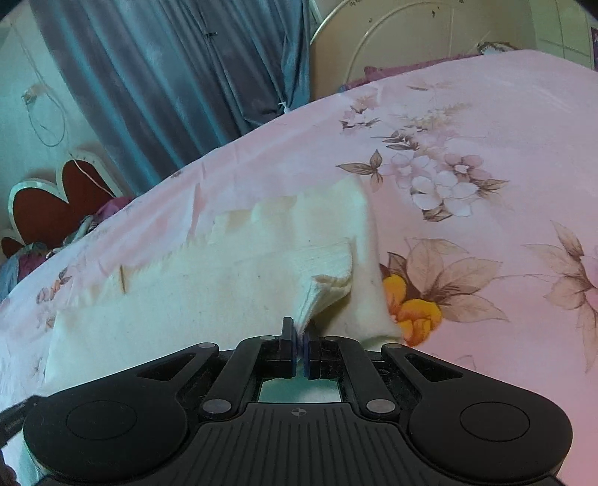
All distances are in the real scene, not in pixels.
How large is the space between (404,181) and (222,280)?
18.0 centimetres

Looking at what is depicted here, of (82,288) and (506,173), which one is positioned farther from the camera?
(82,288)

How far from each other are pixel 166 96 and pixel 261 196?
1328mm

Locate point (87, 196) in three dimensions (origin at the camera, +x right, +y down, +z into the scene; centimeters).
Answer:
(-131.4, -38.7, 134.8)

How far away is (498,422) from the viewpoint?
0.042m

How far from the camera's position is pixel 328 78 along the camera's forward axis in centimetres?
128.3

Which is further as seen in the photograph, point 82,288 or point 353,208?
point 82,288

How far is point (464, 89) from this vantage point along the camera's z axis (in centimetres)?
31.3

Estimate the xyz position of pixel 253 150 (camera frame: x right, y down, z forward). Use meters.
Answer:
(-0.063, -0.153, 0.372)

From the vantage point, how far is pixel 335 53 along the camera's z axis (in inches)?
46.81

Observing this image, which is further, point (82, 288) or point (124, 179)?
point (124, 179)

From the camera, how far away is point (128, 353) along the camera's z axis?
0.193m

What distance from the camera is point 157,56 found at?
0.989 m

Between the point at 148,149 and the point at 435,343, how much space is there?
5.212ft

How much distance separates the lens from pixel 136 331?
207mm

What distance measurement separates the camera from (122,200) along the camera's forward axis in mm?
1412

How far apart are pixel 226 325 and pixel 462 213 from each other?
19.2cm
